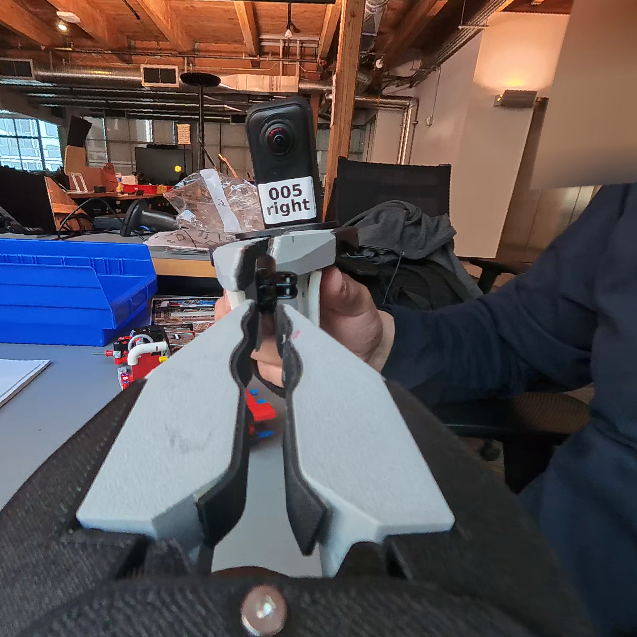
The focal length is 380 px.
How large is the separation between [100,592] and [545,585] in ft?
0.21

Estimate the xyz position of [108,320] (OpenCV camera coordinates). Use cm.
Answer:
(-25.4, 0.5, 42.8)

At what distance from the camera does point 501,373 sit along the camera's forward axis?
1.343 ft

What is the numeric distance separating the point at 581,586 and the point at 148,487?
25.9cm

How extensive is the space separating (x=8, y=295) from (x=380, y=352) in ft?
1.37

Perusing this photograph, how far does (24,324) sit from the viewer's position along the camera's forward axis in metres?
0.42

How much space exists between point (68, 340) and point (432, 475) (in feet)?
1.60

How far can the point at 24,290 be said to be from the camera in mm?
399

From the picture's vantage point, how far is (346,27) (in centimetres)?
354.6

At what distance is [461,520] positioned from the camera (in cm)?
6.6

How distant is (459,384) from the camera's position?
40.1 centimetres

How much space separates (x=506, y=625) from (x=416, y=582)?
0.037ft

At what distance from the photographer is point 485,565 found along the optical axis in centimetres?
6.0

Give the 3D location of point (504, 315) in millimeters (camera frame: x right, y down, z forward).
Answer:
(180, 1, 414)

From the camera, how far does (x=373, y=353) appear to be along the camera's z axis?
33.4 centimetres

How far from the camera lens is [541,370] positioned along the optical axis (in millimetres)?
406

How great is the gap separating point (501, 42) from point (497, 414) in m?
6.43

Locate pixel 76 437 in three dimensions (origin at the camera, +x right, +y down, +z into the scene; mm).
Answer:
(-51, 25, 72)
